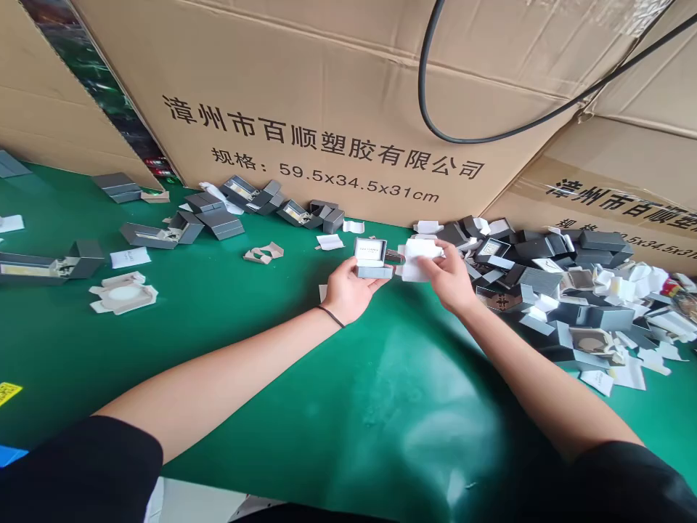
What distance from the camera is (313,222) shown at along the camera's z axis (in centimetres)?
45.8

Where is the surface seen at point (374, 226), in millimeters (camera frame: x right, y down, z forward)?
(55, -98, 484)

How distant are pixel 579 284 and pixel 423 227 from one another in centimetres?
30.5

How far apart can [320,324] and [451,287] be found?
0.173 meters

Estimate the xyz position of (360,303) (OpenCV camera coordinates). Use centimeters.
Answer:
(1.9, 7.8, 32.6)

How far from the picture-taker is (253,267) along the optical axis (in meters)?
0.378

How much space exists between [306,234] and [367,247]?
0.154 metres

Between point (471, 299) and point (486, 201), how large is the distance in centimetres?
26.5

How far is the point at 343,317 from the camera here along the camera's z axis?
0.294m

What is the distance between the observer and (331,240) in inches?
17.30

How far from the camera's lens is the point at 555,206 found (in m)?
0.374

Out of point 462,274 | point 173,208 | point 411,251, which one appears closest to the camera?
point 462,274

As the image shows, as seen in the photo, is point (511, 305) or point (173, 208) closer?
point (511, 305)

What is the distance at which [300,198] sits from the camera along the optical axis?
1.523 ft

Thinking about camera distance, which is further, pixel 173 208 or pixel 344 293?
pixel 173 208

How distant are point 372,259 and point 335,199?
0.197m

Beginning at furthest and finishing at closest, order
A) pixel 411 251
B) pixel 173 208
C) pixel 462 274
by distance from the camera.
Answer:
pixel 173 208
pixel 411 251
pixel 462 274

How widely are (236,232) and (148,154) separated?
0.951 feet

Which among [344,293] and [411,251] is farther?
[411,251]

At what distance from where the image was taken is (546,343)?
0.299 meters

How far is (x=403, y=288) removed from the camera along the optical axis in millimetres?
369

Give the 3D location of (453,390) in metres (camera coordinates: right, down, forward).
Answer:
(0.133, 0.215, 0.276)

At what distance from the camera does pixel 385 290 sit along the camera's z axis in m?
0.363
